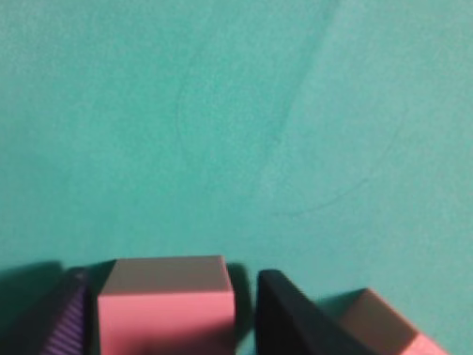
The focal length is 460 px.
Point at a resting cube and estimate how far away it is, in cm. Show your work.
Pixel: (165, 309)
Edge pixels: (99, 333), (233, 330)
Size in pixels = sqrt((233 - 99)^2 + (333 - 330)^2) = 134 px
Actual size: about 2.9 cm
Distance = focal length * actual size / size in pixels = 460 * 2.9 / 134 = 10.0 cm
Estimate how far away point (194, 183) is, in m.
0.129
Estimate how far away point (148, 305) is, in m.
0.101
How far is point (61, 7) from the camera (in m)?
0.125
